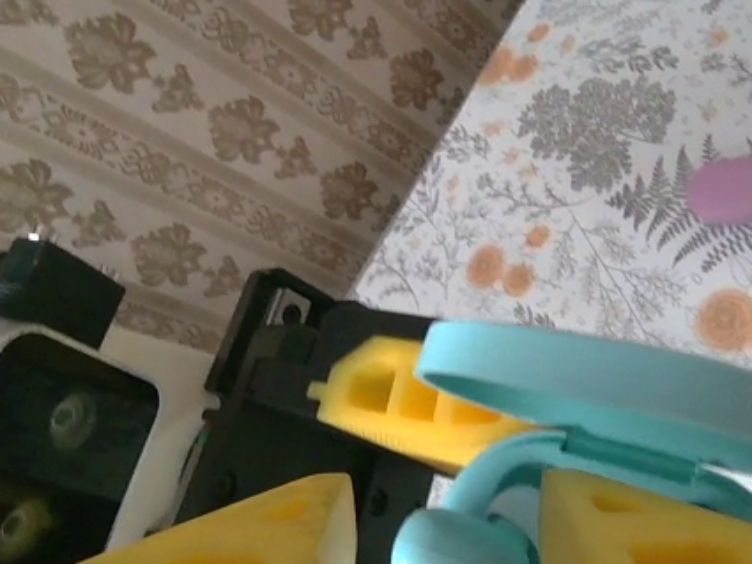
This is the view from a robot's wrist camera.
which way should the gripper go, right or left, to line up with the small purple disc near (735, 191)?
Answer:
right
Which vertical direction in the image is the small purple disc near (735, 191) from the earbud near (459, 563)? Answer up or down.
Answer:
up
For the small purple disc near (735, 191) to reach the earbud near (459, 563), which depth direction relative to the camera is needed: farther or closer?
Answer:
closer
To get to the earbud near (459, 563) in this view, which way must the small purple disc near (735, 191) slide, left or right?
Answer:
left
